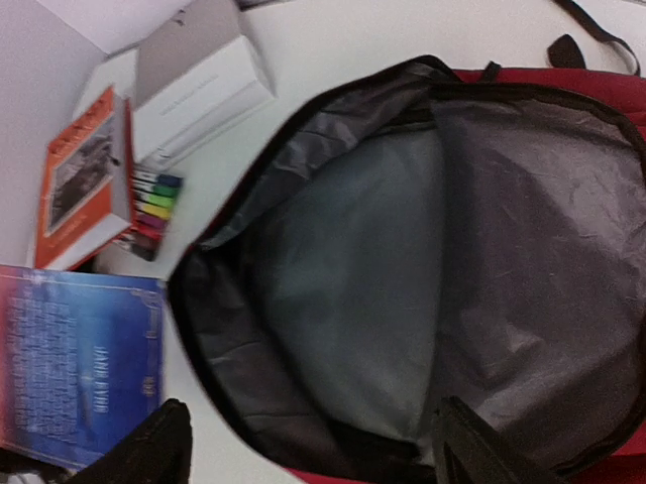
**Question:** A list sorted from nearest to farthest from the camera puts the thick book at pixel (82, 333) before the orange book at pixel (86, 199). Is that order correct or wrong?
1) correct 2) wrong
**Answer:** 1) correct

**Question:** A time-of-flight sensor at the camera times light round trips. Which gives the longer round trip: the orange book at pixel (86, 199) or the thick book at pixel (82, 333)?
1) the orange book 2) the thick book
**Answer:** 1) the orange book

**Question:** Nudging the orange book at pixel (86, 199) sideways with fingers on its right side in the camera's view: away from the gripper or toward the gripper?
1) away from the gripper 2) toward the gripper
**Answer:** 1) away from the gripper

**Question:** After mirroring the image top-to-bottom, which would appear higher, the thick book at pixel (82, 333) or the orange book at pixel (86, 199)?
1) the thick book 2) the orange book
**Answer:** 1) the thick book

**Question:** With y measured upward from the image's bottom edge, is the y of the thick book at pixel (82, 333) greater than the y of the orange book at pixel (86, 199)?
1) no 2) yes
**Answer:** 1) no

